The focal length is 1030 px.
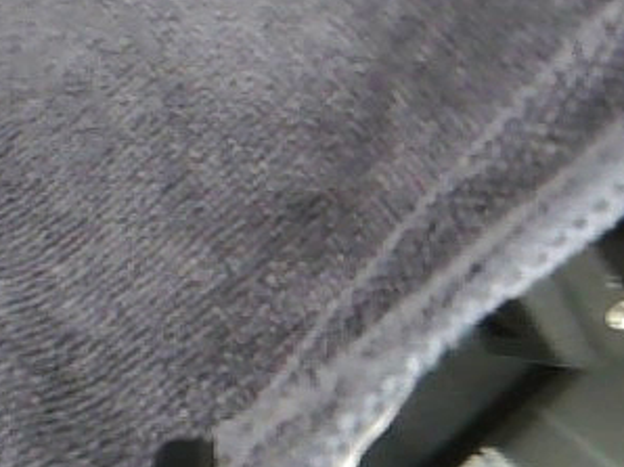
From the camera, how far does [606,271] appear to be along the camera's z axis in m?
0.296

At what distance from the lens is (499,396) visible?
385mm

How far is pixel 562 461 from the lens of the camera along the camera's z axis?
386 mm

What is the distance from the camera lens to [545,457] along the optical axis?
38.8cm

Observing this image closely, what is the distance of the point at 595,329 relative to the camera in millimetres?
302
